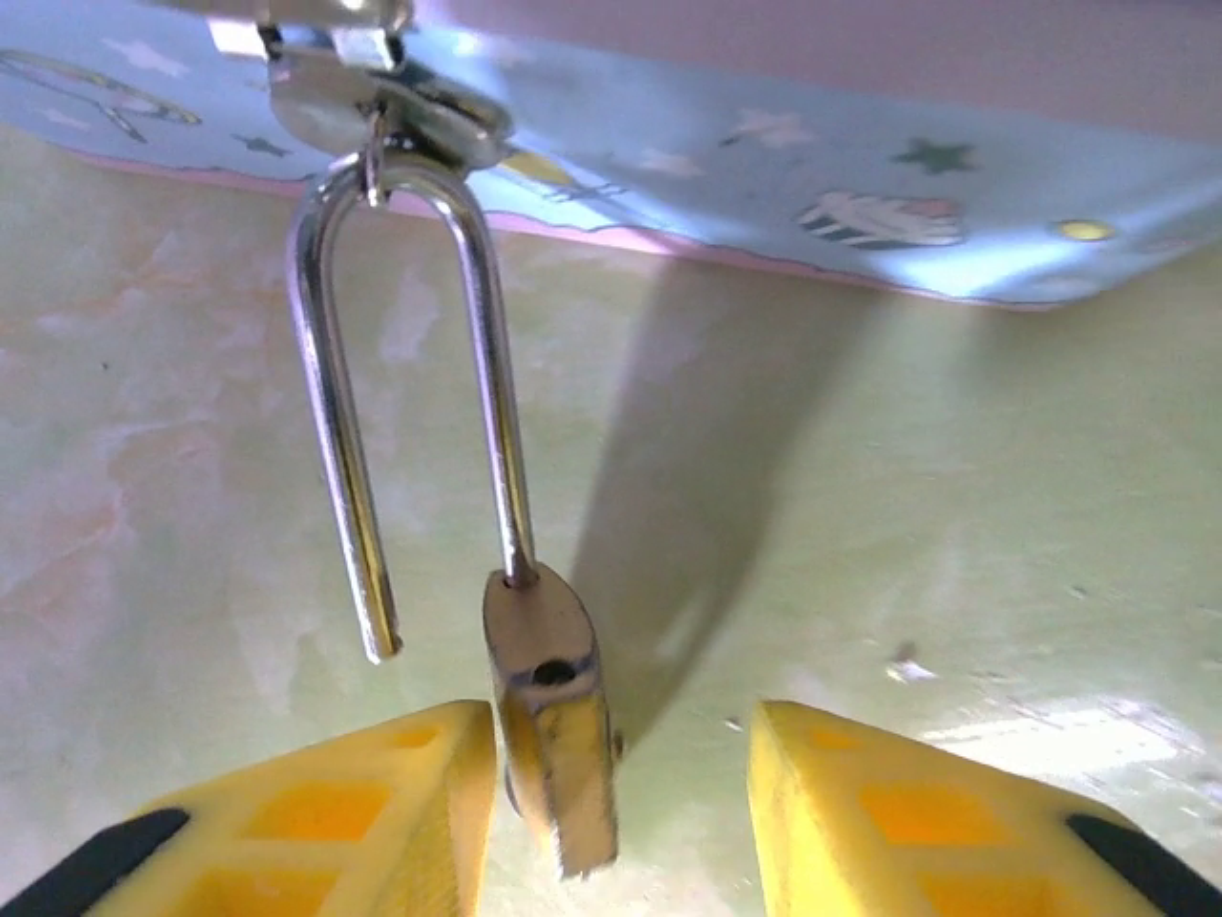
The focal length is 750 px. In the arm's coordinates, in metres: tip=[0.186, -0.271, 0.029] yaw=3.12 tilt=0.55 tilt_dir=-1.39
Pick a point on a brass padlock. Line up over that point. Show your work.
Brass padlock: pixel (552, 725)
Where the gripper would land: (619, 692)
Offset right in the picture ≈ -0.007 m
Offset up in the picture ≈ -0.001 m
Picture right, in the arm's axes = (cos(yaw), sin(yaw)) = (cos(3.12), sin(3.12)) = (-1.000, 0.022)
Picture up, in the arm's axes = (-sin(yaw), cos(yaw)) = (-0.022, -1.000)
Move = offset right × picture right + offset up × picture up = -0.007 × (-1.000, 0.022) + (-0.001) × (-0.022, -1.000) = (0.007, 0.001) m
New position = tip + move = (0.186, -0.271) + (0.007, 0.001) = (0.193, -0.270) m
Length of the move = √(0.007² + 0.001²) = 0.007 m
Already lined up (within 0.02 m)? 0.007 < 0.02, so yes
